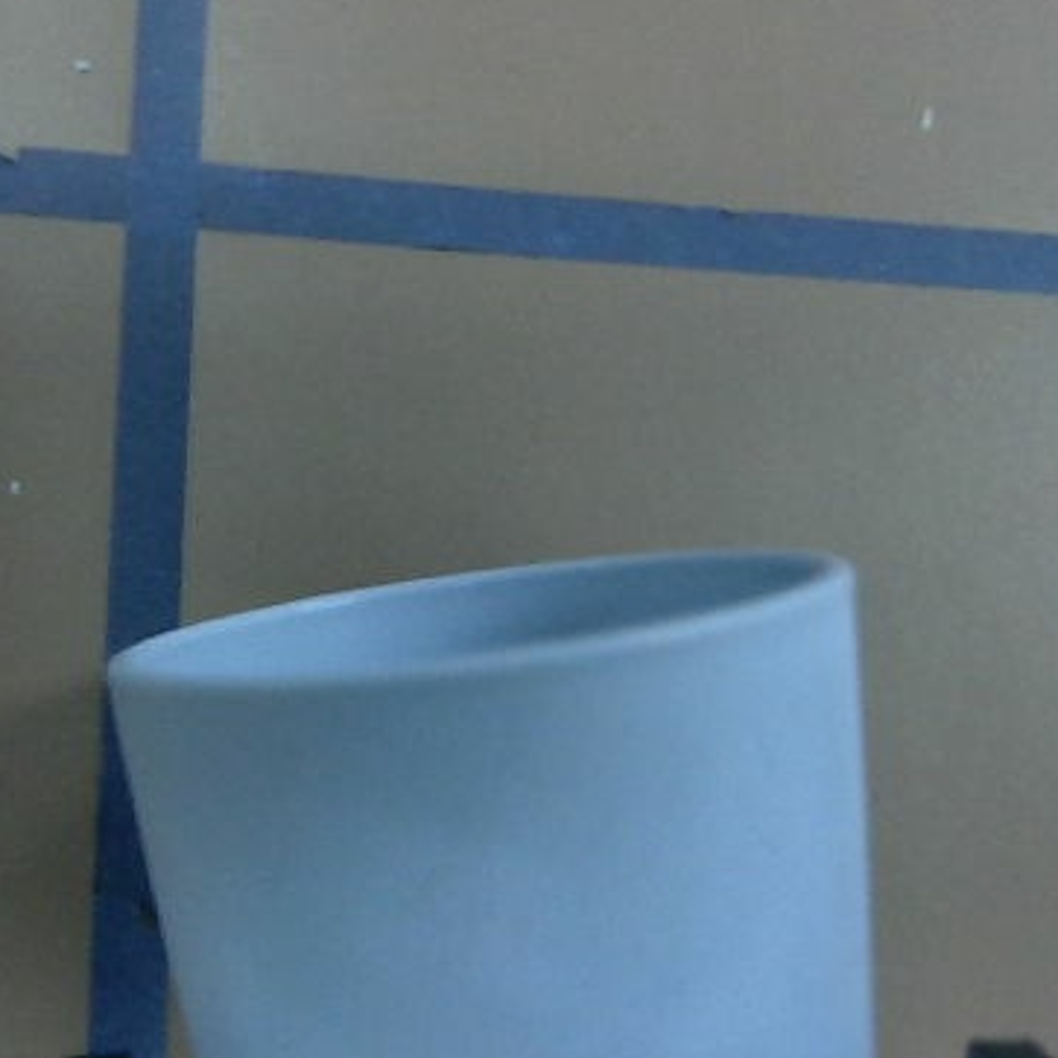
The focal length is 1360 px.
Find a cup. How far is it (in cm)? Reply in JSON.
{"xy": [510, 913], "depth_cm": 15.5}
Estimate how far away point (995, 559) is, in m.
0.206
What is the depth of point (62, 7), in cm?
19.4
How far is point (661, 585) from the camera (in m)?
0.193
